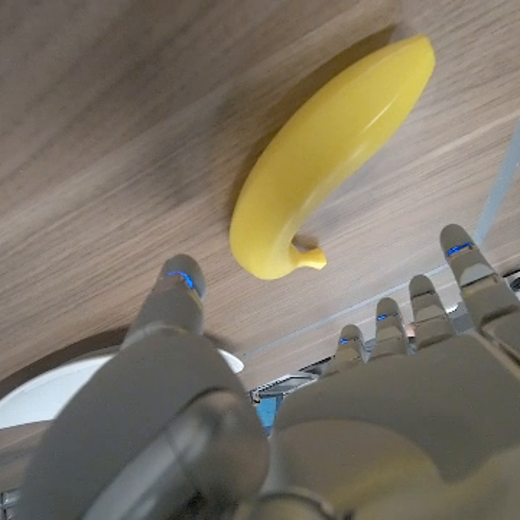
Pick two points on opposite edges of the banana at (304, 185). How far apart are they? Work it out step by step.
Actual size ≈ 13.7 cm
Endpoints: (254, 276), (384, 46)
Apparent size = √((384 − 254)² + (276 − 46)²) = 264 px
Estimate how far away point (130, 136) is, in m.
0.135
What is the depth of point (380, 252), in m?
0.317
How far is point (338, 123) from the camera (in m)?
0.140
